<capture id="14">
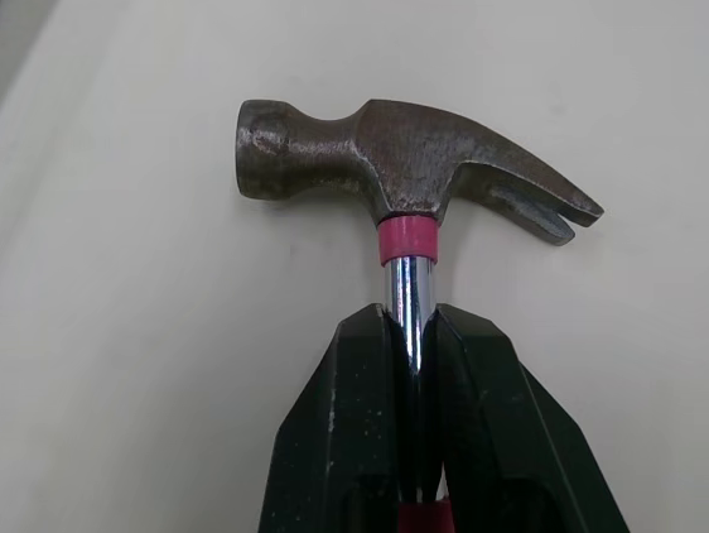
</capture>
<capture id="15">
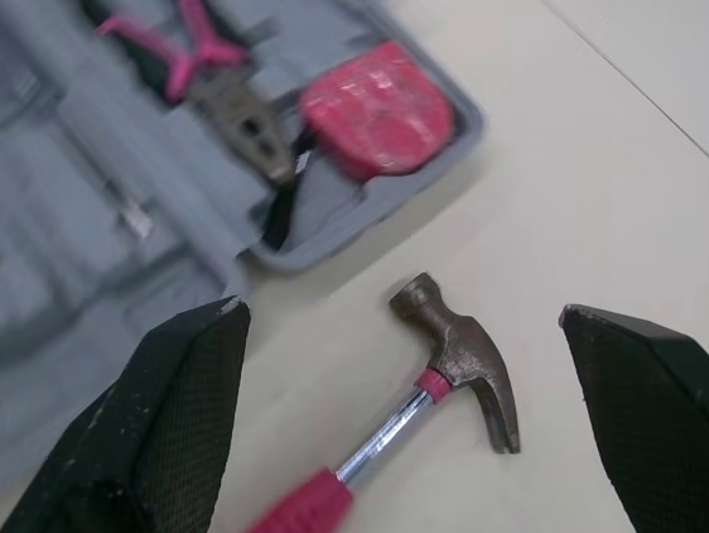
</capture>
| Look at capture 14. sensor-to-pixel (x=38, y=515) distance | 9.4 cm |
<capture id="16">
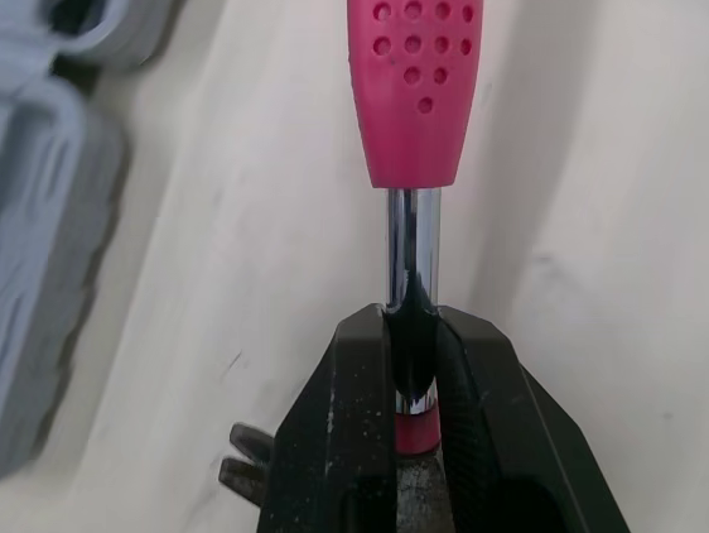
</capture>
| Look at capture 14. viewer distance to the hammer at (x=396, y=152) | 10.1 cm |
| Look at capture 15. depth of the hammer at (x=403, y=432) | 17.8 cm |
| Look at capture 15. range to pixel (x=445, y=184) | 21.6 cm |
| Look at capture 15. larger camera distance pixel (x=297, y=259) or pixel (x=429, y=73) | pixel (x=429, y=73) |
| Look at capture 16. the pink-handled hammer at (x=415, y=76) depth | 8.2 cm |
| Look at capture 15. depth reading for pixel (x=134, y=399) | 6.3 cm |
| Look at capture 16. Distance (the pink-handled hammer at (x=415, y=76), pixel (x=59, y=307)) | 11.2 cm |
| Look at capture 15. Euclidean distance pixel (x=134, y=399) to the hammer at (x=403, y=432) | 13.1 cm |
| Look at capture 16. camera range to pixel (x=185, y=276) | 13.8 cm |
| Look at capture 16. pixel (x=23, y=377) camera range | 13.1 cm |
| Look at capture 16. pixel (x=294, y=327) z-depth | 13.1 cm |
